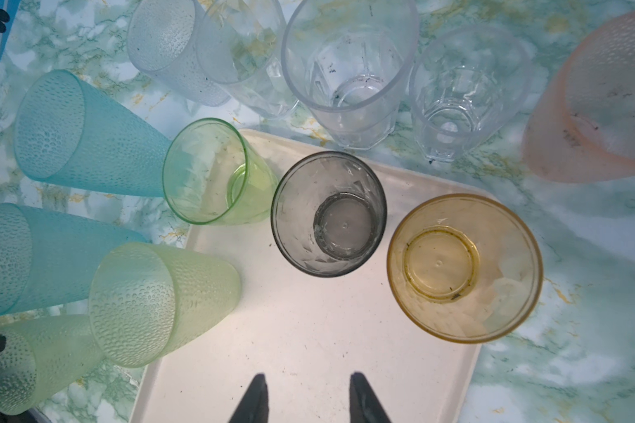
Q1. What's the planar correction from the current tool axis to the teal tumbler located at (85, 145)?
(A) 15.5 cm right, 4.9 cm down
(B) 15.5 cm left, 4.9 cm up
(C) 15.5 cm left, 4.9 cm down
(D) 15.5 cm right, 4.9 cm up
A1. (B)

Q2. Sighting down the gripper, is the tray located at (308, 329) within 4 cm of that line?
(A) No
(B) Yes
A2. (A)

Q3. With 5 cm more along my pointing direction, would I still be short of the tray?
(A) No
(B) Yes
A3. (B)

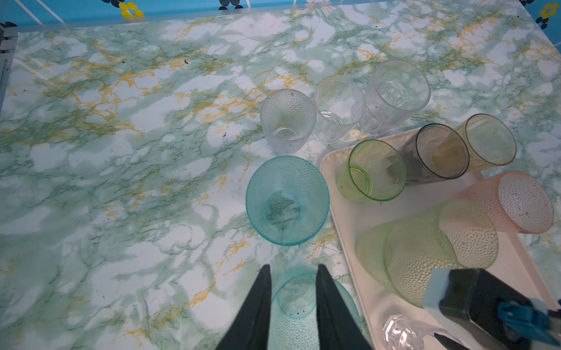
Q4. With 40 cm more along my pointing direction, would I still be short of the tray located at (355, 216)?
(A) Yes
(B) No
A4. (B)

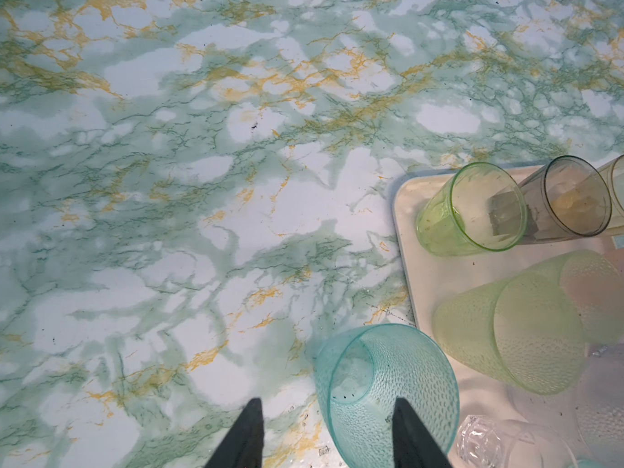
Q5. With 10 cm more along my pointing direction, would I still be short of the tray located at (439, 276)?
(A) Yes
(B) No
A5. (A)

